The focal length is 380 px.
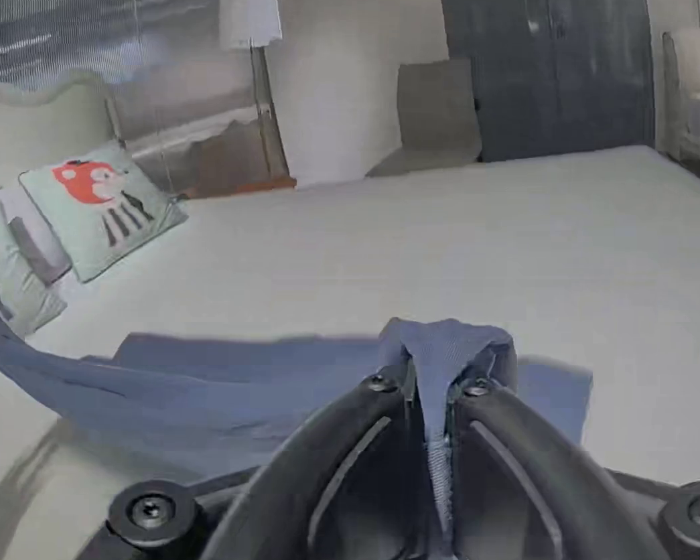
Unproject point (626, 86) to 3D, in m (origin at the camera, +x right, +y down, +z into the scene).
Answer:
(1.843, -1.259, 1.844)

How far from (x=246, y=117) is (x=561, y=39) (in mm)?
2206

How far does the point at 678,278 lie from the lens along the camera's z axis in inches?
14.41

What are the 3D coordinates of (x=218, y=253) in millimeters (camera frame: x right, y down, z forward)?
(-303, -49, 852)

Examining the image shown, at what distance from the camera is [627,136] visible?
202.2 centimetres

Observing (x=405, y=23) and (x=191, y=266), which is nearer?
(x=191, y=266)

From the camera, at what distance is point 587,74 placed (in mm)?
1900

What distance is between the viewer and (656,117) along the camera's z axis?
187.2cm

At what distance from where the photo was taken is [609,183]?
0.669 metres

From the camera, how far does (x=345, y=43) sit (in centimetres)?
227.5

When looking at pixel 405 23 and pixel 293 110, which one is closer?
pixel 405 23

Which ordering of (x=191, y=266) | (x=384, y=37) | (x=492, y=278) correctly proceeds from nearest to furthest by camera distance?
(x=492, y=278), (x=191, y=266), (x=384, y=37)

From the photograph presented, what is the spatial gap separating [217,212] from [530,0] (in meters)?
2.271

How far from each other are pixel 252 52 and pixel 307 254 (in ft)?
7.667

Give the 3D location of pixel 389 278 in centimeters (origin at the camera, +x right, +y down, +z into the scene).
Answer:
(6.0, -0.1, 58.2)

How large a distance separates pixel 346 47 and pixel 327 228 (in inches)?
80.93

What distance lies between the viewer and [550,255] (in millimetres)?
509

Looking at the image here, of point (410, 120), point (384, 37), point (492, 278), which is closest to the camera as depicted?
point (492, 278)

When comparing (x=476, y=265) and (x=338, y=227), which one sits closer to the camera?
(x=476, y=265)

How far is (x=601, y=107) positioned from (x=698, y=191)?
2032 millimetres

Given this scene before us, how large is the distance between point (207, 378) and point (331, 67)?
8.220 feet

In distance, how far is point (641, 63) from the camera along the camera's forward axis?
1.715 meters

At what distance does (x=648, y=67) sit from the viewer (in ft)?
5.616
